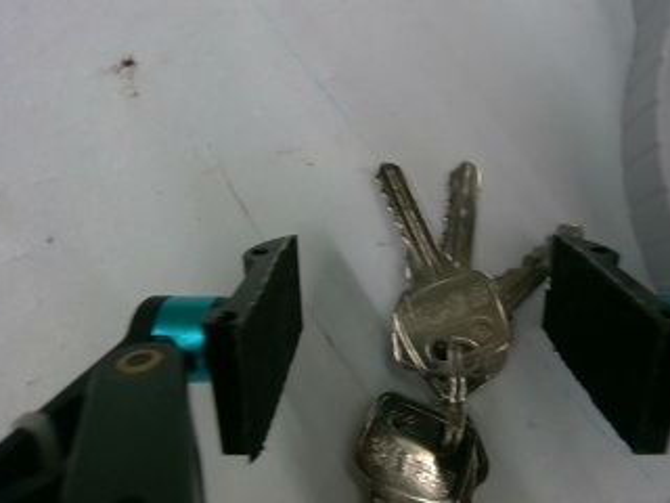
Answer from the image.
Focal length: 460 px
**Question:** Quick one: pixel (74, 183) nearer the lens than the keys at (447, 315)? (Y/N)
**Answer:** N

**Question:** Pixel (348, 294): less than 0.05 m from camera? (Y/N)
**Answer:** N

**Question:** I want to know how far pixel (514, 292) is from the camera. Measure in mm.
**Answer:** 104

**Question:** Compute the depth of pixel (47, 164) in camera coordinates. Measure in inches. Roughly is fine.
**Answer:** 5

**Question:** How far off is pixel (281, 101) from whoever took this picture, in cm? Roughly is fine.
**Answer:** 12

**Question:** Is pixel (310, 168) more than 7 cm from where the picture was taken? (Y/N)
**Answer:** Y

